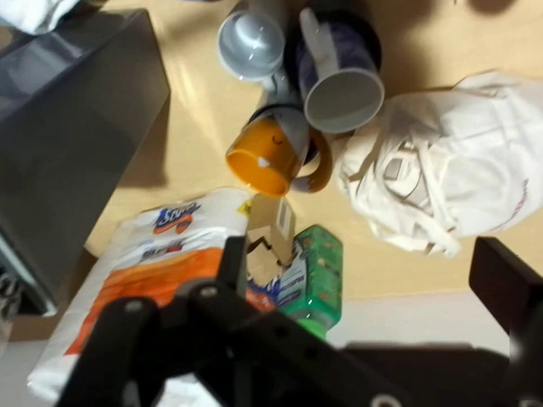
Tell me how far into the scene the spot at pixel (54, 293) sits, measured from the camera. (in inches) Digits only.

13.4

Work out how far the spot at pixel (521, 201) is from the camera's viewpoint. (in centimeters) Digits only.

48.7

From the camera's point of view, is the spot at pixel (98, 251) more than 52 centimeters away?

Yes

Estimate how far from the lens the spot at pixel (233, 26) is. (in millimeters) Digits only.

462

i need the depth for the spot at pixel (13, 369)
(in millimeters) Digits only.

983

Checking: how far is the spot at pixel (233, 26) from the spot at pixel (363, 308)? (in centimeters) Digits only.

60.6

